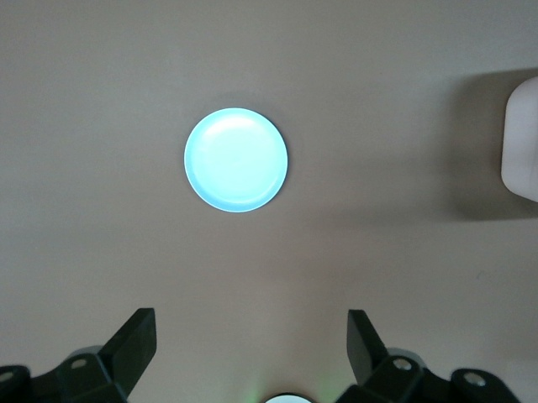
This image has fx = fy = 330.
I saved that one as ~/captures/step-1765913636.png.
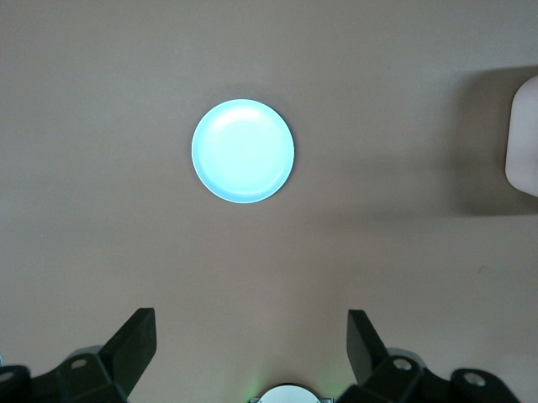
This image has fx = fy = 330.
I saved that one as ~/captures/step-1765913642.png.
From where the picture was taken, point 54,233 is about 0.66 m away.
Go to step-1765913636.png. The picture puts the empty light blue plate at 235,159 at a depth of 0.59 m.
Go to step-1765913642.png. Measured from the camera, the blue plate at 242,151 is 0.59 m away.
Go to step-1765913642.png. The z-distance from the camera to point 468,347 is 0.67 m.
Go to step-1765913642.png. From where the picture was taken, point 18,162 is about 0.63 m away.
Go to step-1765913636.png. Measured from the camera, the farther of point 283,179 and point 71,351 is point 71,351.
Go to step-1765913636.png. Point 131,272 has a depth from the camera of 0.66 m.
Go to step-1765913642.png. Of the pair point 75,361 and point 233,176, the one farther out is point 233,176.
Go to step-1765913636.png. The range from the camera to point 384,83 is 0.55 m.
